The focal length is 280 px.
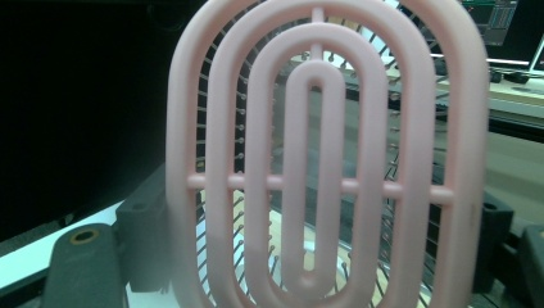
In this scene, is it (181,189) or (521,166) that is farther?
(521,166)

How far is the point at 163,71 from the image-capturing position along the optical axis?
1432mm

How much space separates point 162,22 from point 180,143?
60.07 inches

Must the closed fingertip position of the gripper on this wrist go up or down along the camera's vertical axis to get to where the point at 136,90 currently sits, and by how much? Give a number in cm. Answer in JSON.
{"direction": "up", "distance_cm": 32.0}

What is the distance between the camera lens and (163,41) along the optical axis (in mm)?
1388

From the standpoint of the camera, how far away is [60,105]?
1091 mm

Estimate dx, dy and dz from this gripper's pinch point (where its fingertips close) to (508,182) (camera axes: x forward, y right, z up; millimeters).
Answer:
(990, 940, -104)

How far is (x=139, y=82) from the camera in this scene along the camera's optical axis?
1343 millimetres

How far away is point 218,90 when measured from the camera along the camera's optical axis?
6.9 cm

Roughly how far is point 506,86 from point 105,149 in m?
1.72

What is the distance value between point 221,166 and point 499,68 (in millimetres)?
1617

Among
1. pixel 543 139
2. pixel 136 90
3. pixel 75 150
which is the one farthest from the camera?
pixel 136 90

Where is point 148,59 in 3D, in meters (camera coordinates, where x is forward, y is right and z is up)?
(1.350, -0.598, 0.463)

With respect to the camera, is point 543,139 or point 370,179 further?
point 543,139

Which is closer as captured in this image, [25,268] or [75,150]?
[25,268]

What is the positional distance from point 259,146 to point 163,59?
1532 mm

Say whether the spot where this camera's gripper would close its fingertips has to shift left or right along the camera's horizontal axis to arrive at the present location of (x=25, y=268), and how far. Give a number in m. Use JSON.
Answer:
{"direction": "left", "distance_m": 0.355}

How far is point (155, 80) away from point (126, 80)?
0.507 feet

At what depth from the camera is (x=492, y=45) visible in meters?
1.23

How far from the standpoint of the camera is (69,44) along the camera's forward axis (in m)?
1.07

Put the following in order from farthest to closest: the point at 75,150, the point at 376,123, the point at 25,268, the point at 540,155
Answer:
the point at 75,150 → the point at 540,155 → the point at 25,268 → the point at 376,123

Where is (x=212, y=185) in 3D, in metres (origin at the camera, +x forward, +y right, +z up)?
(0.069, -0.015, -0.008)

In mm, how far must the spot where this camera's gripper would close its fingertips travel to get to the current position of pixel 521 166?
1337

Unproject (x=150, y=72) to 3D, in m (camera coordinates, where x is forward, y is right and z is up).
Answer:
(1.378, -0.597, 0.409)

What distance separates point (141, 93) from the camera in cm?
136.7

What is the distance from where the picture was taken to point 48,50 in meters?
1.02

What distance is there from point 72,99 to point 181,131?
4.356 feet
